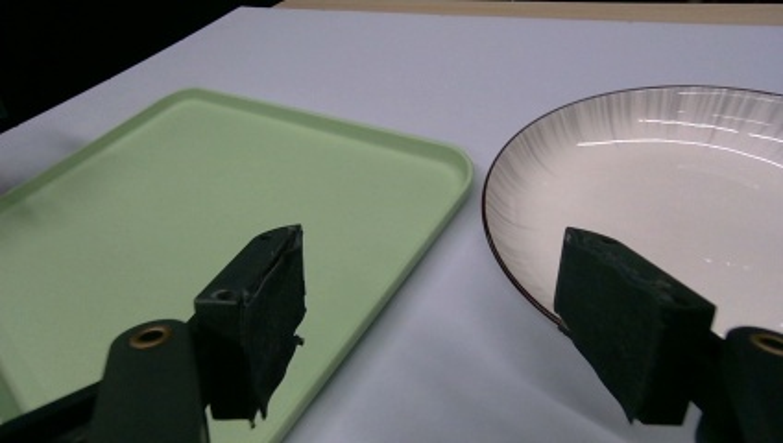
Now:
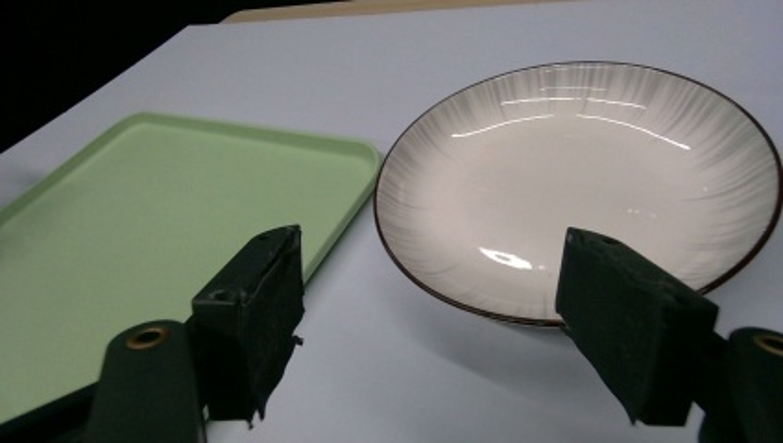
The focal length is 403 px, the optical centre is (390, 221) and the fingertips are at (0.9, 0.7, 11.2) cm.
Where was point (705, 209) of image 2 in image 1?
out of view
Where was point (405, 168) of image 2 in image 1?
[507, 180]
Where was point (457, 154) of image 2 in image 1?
[560, 171]
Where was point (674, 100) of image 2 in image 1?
out of view
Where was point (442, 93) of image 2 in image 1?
[546, 105]
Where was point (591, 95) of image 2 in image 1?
[722, 123]
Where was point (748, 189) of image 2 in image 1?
out of view
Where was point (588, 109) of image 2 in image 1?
[716, 139]
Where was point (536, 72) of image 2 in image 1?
[658, 93]
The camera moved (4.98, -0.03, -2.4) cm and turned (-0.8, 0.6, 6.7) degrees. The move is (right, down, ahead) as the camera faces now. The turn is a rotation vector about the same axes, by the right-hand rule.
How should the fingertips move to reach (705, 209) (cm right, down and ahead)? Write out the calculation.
Same point in image 1: out of view, so can't triangulate
Depth by eye ≈ 18.4 cm
Right of the camera = (x - centre x) * depth / focal length = (705 - 390) * 18.4 / 403 = 14.4 cm
Down from the camera = (y - centre y) * depth / focal length = (209 - 221) * 18.4 / 403 = -0.5 cm
From the fingertips = (right, down, depth) - fingertips = (14.4, -0.5, 18.4) - (0.9, 0.7, 11.2) = (13.5, -1.2, 7.2) cm
If I closed now, would that point be between the fingertips? no
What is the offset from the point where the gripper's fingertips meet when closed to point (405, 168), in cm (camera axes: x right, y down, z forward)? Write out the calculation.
Same point in image 1: (507, 180)
Lens distortion: small
Corrected for the turn = (507, 180) rotated by (0.8, -0.6, -6.7) degrees = (497, 161)
Shift in x = 497 - 405 = 92 px
Pixels from centre = 497 - 390 = 107 px
Depth = (focal length * move right - pixels from centre * move ahead) / shift = (403 * 4.98 - 107 * (-2.4)) / 92 = (2006.94 - (-256.8)) / 92 = 2263.74 / 92 = 24.6 cm
Right of the camera = (x - centre x) * depth / focal length = (405 - 390) * 24.6 / 403 = 0.9 cm
Down from the camera = (y - centre y) * depth / focal length = (168 - 221) * 24.6 / 403 = -3.2 cm
From the fingertips = (right, down, depth) - fingertips = (0.9, -3.2, 24.6) - (0.9, 0.7, 11.2) = (0.0, -3.9, 13.4) cm
If I closed now, would that point be between the fingertips? no
